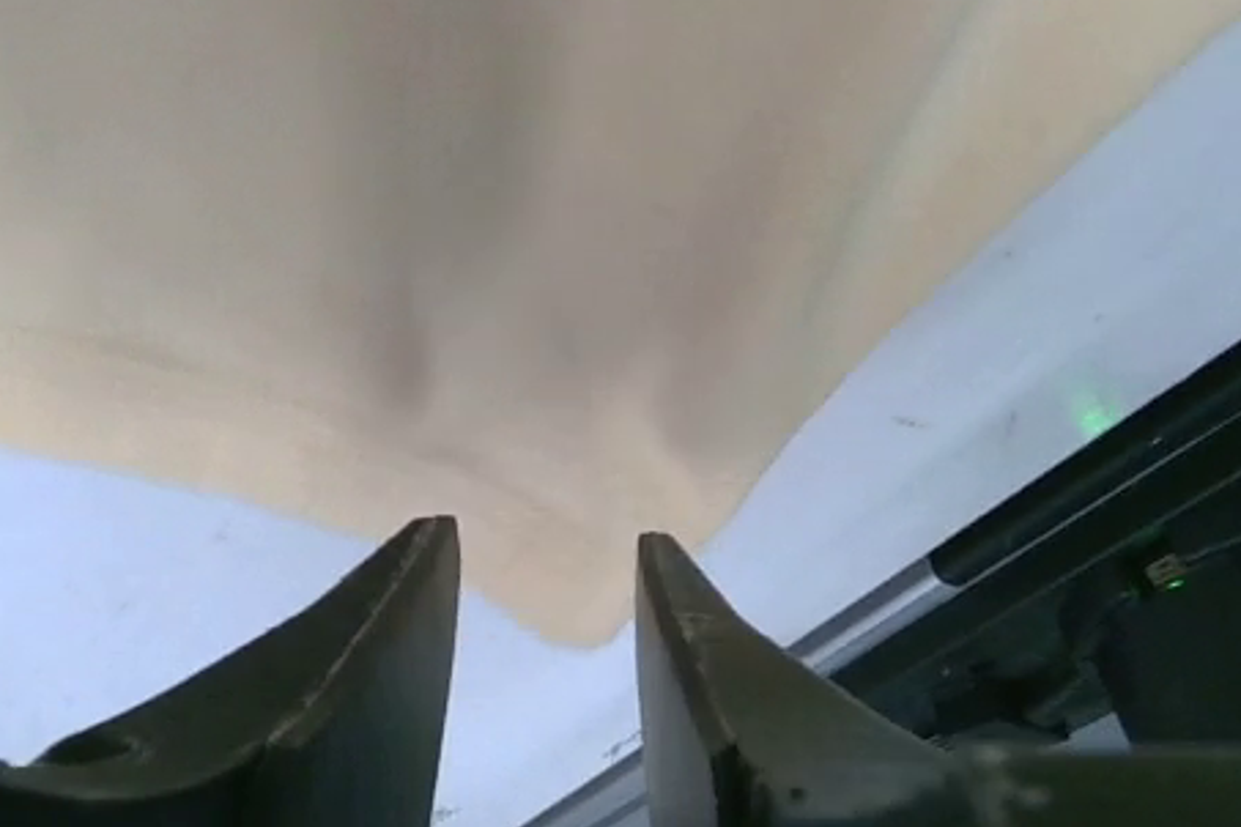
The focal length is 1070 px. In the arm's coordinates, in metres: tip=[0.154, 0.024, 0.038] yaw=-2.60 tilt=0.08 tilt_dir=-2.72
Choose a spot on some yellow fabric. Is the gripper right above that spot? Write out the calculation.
Yellow fabric: at (354, 143)
Where the gripper would land: (538, 383)
Gap right in the picture ≈ -0.021 m
Gap up in the picture ≈ 0.047 m
Picture right, in the arm's axes = (cos(yaw), sin(yaw)) = (cos(-2.60), sin(-2.60)) = (-0.857, -0.516)
Picture up, in the arm's axes = (-sin(yaw), cos(yaw)) = (0.516, -0.857)
Move = gap right × picture right + gap up × picture up = -0.021 × (-0.857, -0.516) + 0.047 × (0.516, -0.857) = (0.042, -0.029) m
Goal = tip + move = (0.154, 0.024) + (0.042, -0.029) = (0.196, -0.005) m
Length of the move = √(0.042² + (-0.029)²) = 0.051 m
Lined up (within 0.02 m)? 0.051 ≥ 0.02, so no
